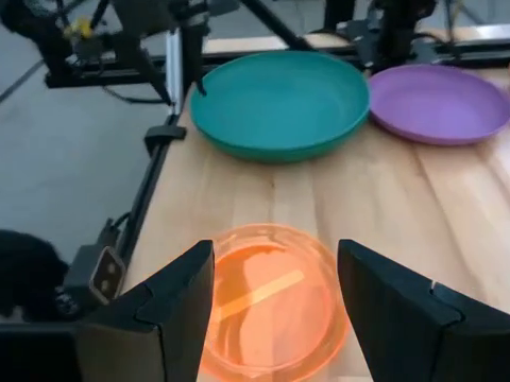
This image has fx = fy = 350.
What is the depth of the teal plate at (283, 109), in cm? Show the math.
True span: about 24.5 cm
Edges: (191, 106), (368, 106)
Apparent span = 368 - 191 = 177 px
Depth = focal length * true span / apparent span = 350 * 24.5 / 177 = 48.4 cm
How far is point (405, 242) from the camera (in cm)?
35.3
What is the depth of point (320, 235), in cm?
36.8
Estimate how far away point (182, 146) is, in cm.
50.0
